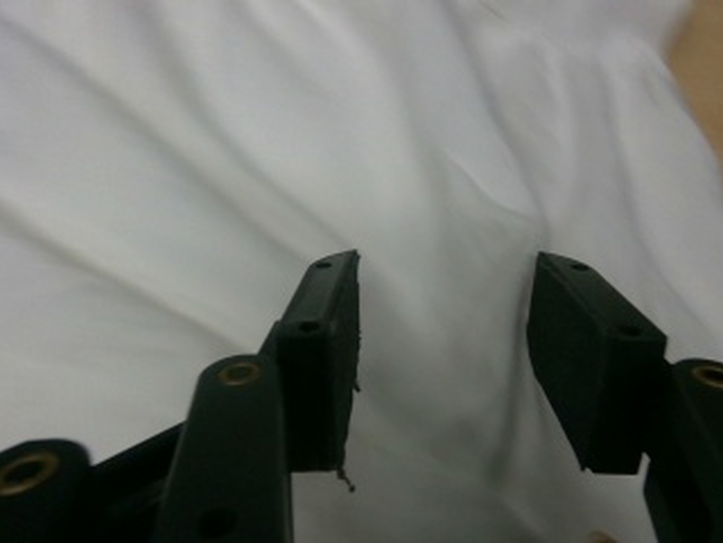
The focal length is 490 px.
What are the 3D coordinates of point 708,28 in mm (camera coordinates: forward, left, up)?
(210, -157, 110)

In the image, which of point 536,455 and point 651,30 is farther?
point 651,30

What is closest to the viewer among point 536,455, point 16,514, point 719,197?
point 16,514

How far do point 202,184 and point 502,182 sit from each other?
0.104 meters

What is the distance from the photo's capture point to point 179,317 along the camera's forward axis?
0.487ft

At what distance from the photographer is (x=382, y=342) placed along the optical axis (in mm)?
141

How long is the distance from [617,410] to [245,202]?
13.3 centimetres

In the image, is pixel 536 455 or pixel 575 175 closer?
pixel 536 455

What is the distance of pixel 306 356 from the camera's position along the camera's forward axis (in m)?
0.081

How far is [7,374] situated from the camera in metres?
0.147

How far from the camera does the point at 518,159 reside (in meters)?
0.175

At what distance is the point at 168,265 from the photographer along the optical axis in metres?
0.161

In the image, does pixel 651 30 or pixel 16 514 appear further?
pixel 651 30

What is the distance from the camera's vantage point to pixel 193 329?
146 millimetres

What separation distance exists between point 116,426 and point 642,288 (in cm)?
16.0

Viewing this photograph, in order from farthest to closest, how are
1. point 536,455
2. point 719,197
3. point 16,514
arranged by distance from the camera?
point 719,197, point 536,455, point 16,514

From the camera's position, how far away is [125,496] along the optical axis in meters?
0.070

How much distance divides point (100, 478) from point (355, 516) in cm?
6.5

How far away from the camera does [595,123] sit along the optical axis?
7.29 inches

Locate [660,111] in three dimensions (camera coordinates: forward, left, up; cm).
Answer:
(18.5, -11.8, 6.3)

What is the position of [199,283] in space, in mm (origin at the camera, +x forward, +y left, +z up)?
(157, 50, -4)

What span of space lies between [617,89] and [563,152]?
0.045 meters

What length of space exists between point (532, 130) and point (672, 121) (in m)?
0.056
